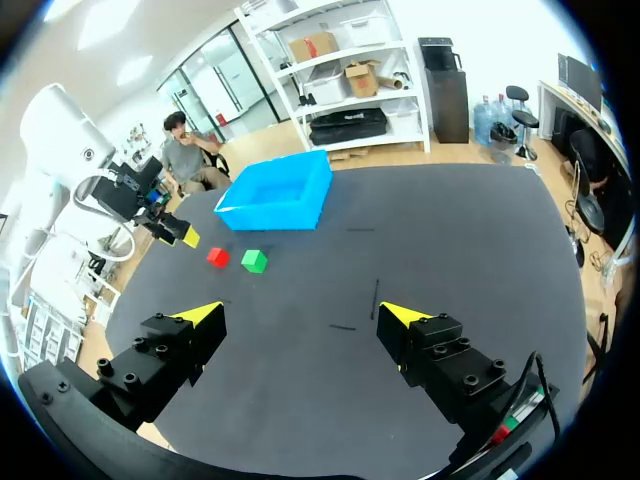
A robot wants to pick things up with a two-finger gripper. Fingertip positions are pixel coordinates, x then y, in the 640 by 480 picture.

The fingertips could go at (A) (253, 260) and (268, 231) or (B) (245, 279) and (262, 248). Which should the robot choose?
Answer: B

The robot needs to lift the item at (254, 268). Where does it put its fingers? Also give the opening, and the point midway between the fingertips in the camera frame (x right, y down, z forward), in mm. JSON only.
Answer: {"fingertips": [[251, 282], [262, 247]], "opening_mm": 76, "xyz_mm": [-93, 56, 373]}

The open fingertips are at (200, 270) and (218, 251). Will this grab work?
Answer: No

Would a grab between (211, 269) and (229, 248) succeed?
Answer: Yes

